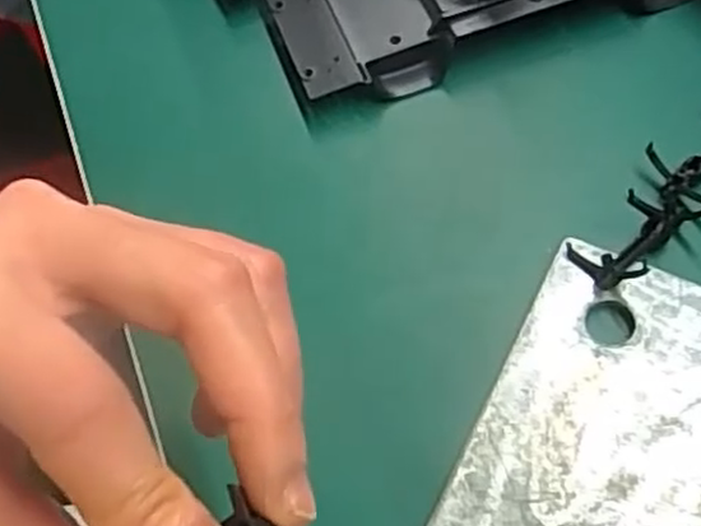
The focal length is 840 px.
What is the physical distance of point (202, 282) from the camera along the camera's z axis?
0.543 ft

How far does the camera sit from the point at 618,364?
288mm

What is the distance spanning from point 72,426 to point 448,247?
0.201 metres

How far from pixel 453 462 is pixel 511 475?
20mm

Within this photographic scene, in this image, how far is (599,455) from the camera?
0.272 meters

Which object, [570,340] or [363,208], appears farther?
[363,208]

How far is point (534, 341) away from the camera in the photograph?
296 millimetres

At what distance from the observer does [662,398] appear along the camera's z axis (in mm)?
280

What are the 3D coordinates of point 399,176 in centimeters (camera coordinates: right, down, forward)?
(2.1, -3.6, 34.9)

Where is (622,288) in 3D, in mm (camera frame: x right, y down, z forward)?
(100, 9, 301)

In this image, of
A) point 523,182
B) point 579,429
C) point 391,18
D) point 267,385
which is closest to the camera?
point 267,385

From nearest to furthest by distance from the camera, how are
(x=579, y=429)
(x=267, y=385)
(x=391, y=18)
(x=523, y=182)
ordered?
1. (x=267, y=385)
2. (x=579, y=429)
3. (x=523, y=182)
4. (x=391, y=18)

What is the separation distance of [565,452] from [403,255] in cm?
9.8

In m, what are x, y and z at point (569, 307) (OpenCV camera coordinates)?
(0.080, 0.016, 0.302)

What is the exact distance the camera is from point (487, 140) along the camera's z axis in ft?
1.155

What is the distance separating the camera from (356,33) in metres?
0.370

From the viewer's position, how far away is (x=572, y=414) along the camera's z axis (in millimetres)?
281

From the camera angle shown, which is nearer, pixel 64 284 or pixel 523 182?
pixel 64 284

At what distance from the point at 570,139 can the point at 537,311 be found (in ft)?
0.282

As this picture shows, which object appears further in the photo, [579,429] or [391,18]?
[391,18]

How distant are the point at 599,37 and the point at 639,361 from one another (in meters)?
0.162

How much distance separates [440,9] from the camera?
0.370m
